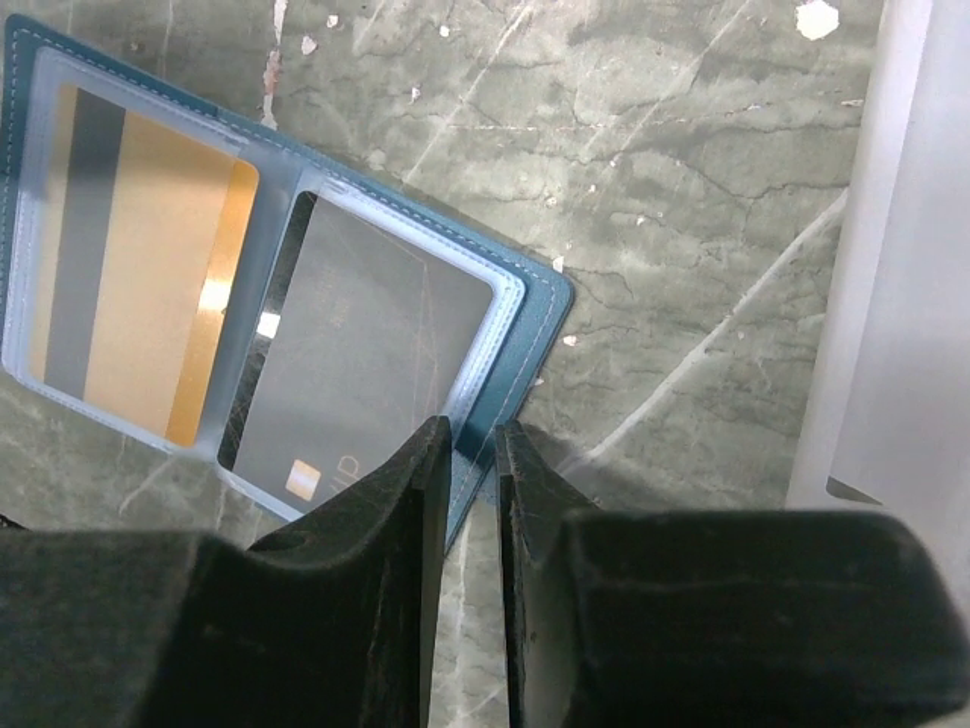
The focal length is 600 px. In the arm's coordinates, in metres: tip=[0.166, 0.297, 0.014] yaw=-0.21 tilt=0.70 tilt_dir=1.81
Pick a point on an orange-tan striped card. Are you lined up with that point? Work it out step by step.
Orange-tan striped card: pixel (146, 205)
Going straight down, the gripper lands at: (485, 426)
Error right in the picture ≈ -0.089 m
Error up in the picture ≈ 0.054 m
Picture right, in the arm's axes = (cos(yaw), sin(yaw)) = (cos(-0.21), sin(-0.21)) = (0.978, -0.208)
Picture up, in the arm's axes = (-sin(yaw), cos(yaw)) = (0.208, 0.978)
Move = error right × picture right + error up × picture up = -0.089 × (0.978, -0.208) + 0.054 × (0.208, 0.978) = (-0.076, 0.071) m
Goal = tip + move = (0.166, 0.297) + (-0.076, 0.071) = (0.090, 0.368) m
Distance to move = √((-0.076)² + 0.071²) = 0.104 m
Lined up (within 0.02 m)? 0.104 ≥ 0.02, so no
